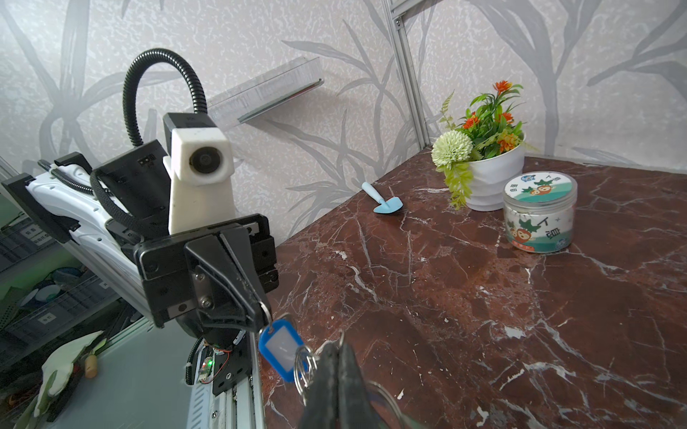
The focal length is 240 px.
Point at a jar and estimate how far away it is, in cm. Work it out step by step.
Location: (540, 194)
Edges: (540, 171), (540, 252)
Size in the image = 252 - 171 = 81 px
Physical size ≈ 11.6 cm
Distance = focal length × physical size / size in the image = 240 × 11.6 / 81 = 34.4 cm
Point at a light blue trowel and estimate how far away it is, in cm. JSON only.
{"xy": [390, 206], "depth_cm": 62.3}
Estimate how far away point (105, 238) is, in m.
0.331
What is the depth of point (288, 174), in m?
0.768
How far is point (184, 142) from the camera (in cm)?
14.7
